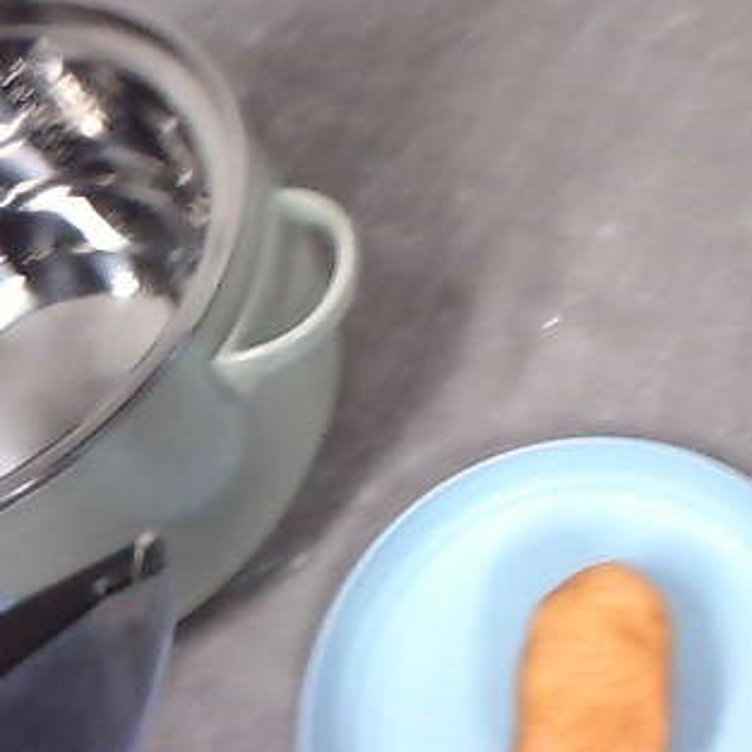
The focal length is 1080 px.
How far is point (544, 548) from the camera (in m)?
0.418
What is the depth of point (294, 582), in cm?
42.9
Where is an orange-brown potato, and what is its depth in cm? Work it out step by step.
Location: (592, 743)
Endpoints: (520, 698), (668, 711)
Apparent size = sqrt((668 - 520)^2 + (711 - 698)^2) = 149 px
Real size ≈ 4.7 cm
Distance = focal length * real size / apparent size = 1080 * 4.7 / 149 = 34.1 cm
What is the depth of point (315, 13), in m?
0.598
